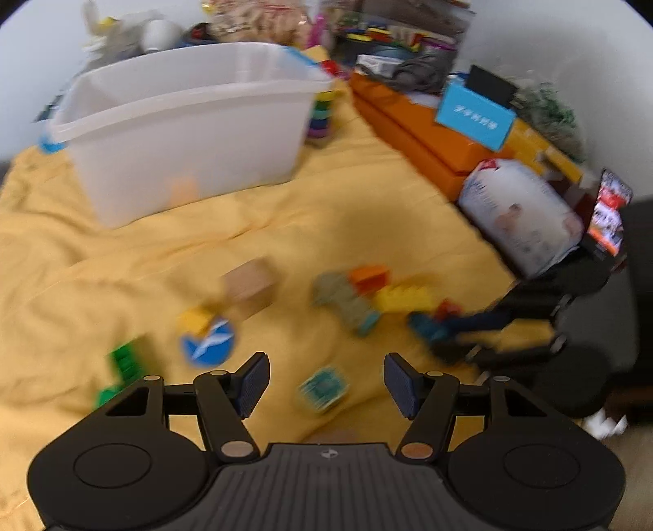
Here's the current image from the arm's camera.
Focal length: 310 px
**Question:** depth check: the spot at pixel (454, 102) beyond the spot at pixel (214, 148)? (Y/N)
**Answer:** Y

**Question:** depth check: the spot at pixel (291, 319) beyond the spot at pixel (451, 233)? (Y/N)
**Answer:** N

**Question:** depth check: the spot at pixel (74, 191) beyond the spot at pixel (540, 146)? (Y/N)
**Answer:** N

